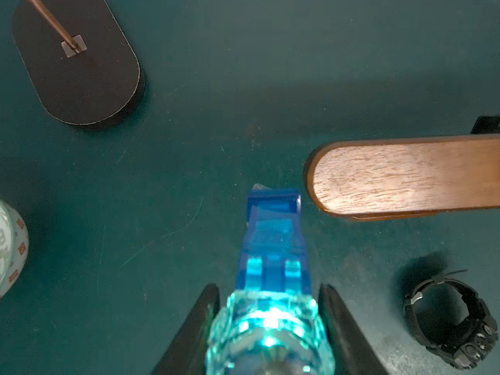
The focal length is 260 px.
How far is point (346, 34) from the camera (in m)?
0.369
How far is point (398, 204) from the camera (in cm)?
16.3
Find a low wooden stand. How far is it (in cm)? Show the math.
Position in the image: (422, 176)
Edge pixels: (413, 138), (417, 216)
Size in the image = √((417 - 413)² + (216 - 138)²) = 78 px
True size ≈ 4.7 cm
Distance = focal length · true size / size in the image = 260 · 4.7 / 78 = 15.7 cm
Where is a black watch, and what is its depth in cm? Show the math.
Position in the image: (468, 345)
Edge pixels: (426, 348), (476, 292)
Size in the image = √((476 - 426)² + (348 - 292)²) = 75 px
True size ≈ 7.2 cm
Distance = focal length · true size / size in the image = 260 · 7.2 / 75 = 25.0 cm
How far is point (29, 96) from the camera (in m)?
0.325
